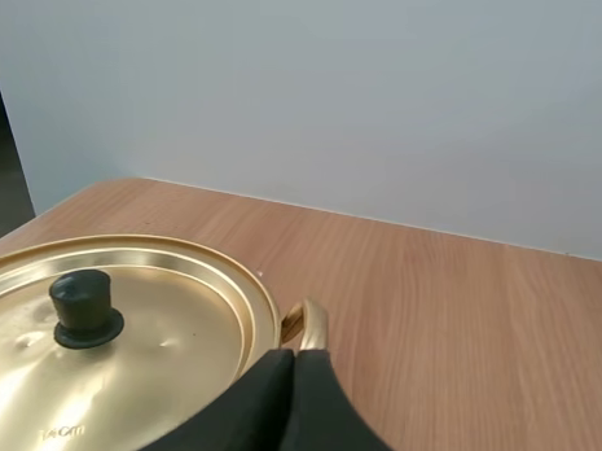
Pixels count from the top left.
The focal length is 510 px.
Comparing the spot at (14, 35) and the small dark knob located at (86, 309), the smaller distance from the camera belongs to the small dark knob located at (86, 309).
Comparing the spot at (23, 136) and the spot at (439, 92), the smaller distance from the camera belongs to the spot at (439, 92).
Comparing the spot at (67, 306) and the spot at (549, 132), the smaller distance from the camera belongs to the spot at (67, 306).
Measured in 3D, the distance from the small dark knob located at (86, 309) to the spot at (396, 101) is 12.5in.
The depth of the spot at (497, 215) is 18.3in.
